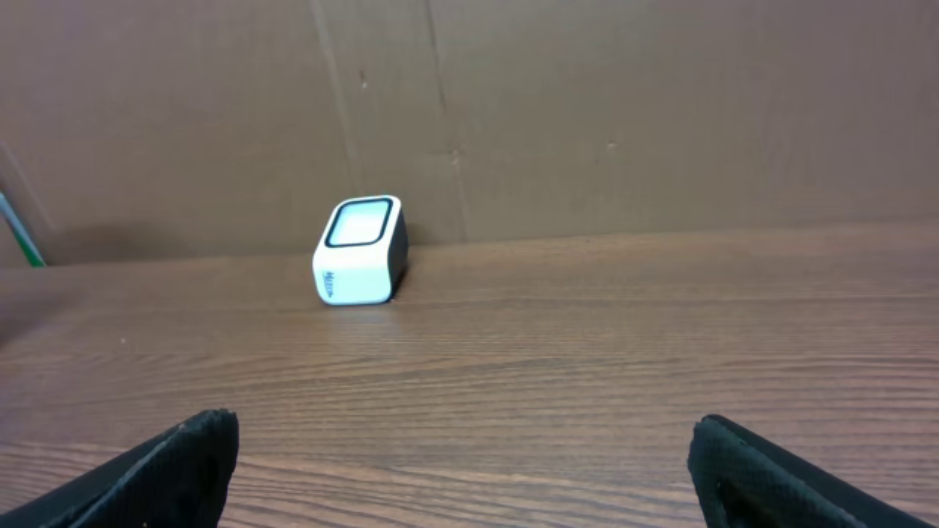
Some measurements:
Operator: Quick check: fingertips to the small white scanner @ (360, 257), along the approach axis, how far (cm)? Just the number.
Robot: 39.8
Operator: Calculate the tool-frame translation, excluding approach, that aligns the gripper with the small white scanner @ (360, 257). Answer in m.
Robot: left 0.116 / down 0.138
